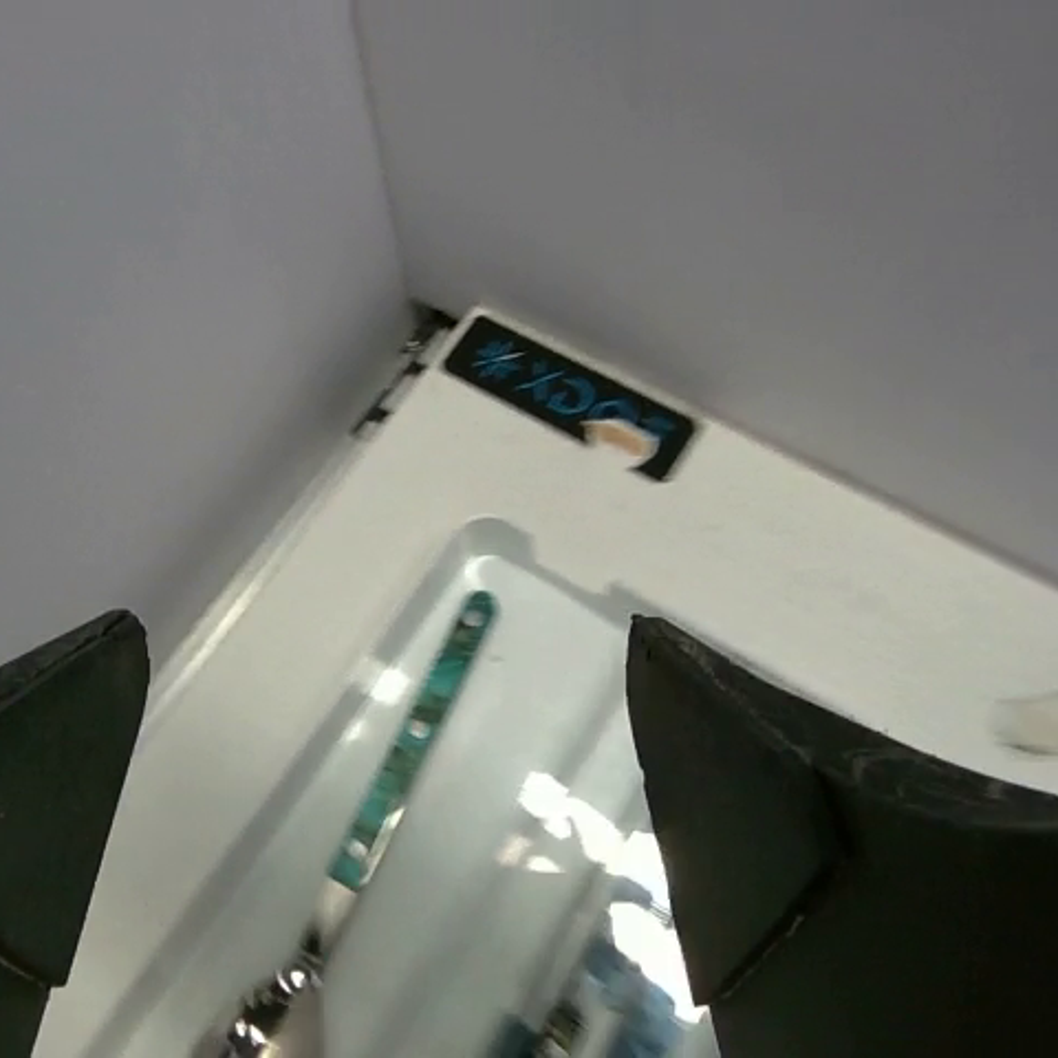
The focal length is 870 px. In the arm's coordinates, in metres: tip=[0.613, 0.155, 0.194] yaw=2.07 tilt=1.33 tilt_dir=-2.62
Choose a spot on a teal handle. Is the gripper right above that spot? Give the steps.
Teal handle: pixel (382, 803)
Going straight down, the gripper lands at: (443, 796)
Offset right in the image ≈ -0.022 m
Offset up in the image ≈ -0.002 m
Image right, in the arm's axes = (cos(yaw), sin(yaw)) = (cos(2.07), sin(2.07)) = (-0.479, 0.878)
Image up, in the arm's axes = (-sin(yaw), cos(yaw)) = (-0.878, -0.479)
Move = offset right * image right + offset up * image up = -0.022 * (-0.479, 0.878) + (-0.002) * (-0.878, -0.479) = (0.012, -0.018) m
New position = tip + move = (0.613, 0.155) + (0.012, -0.018) = (0.625, 0.137) m
Length of the move = sqrt(0.012^2 + (-0.018)^2) = 0.022 m
Lined up (within 0.02 m)? 0.022 >= 0.02, so no
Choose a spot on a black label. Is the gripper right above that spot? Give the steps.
Black label: pixel (565, 395)
Going straight down, the gripper lands at: (443, 796)
Offset right in the image ≈ 0.053 m
Offset up in the image ≈ 0.164 m
Image right, in the arm's axes = (cos(yaw), sin(yaw)) = (cos(2.07), sin(2.07)) = (-0.479, 0.878)
Image up, in the arm's axes = (-sin(yaw), cos(yaw)) = (-0.878, -0.479)
Move = offset right * image right + offset up * image up = 0.053 * (-0.479, 0.878) + 0.164 * (-0.878, -0.479) = (-0.169, -0.032) m
New position = tip + move = (0.613, 0.155) + (-0.169, -0.032) = (0.444, 0.123) m
Length of the move = sqrt((-0.169)^2 + (-0.032)^2) = 0.172 m
Lined up (within 0.02 m)? 0.172 >= 0.02, so no
